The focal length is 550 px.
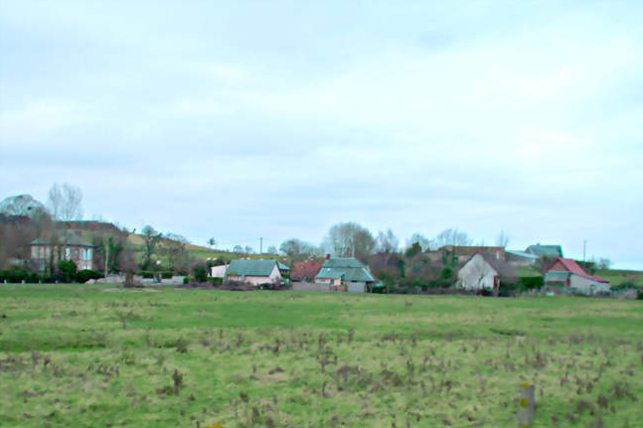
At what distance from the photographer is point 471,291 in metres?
66.0

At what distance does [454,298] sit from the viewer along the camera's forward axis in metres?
53.4

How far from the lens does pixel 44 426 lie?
925cm

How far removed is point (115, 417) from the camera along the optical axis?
9.79 metres

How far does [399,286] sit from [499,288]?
40.5ft

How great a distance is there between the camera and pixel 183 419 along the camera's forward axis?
9.78 meters

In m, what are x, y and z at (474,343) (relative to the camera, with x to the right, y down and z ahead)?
(4.99, 4.22, 17.85)

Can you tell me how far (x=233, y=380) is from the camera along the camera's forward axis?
40.0ft

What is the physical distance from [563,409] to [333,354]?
6.53 meters

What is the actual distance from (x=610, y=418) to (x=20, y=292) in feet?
137

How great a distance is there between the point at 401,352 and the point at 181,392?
23.1ft

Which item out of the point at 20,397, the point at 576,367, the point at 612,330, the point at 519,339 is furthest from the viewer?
the point at 612,330

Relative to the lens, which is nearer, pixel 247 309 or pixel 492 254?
pixel 247 309

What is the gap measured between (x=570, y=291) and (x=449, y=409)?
70.2 m

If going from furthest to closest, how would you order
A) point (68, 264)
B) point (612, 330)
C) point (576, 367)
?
point (68, 264) → point (612, 330) → point (576, 367)

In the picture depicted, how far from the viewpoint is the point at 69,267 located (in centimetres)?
6734

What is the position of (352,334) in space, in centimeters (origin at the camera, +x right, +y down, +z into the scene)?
(111, 434, 1973)

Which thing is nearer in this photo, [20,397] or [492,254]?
[20,397]

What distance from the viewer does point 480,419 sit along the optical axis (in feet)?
32.3

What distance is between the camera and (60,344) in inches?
660

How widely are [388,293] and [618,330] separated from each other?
1684 inches

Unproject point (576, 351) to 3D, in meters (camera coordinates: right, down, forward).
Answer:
(7.77, 4.18, 16.66)

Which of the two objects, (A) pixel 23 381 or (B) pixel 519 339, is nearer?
(A) pixel 23 381
